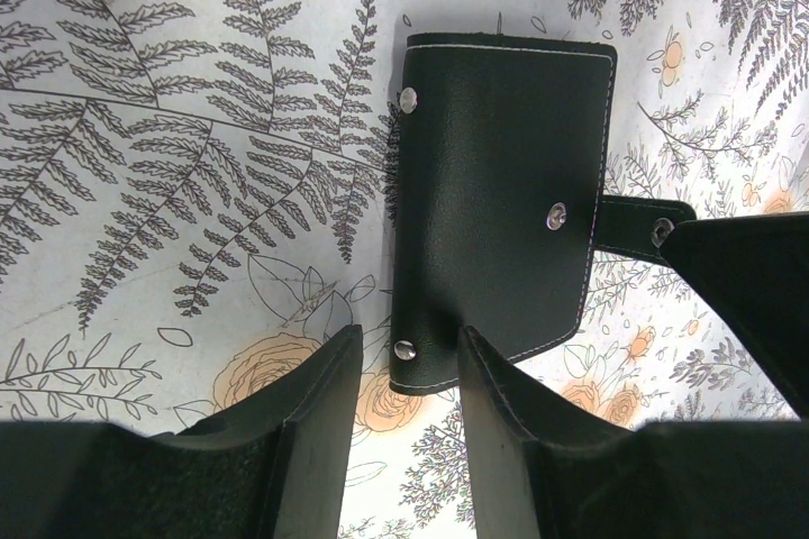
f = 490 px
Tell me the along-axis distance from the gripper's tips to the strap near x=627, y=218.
About 35 mm
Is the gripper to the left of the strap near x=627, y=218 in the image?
Yes
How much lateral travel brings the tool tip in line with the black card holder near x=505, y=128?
27 mm right
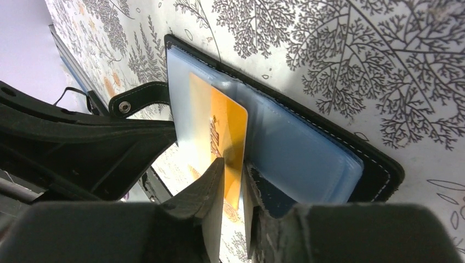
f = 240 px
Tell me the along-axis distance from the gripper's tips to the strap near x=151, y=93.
About 67 mm
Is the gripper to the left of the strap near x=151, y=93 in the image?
No
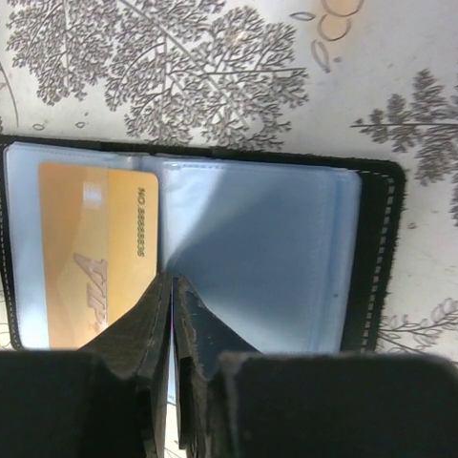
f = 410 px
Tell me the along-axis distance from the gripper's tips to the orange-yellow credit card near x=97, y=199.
About 27 mm
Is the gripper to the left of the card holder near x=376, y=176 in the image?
Yes
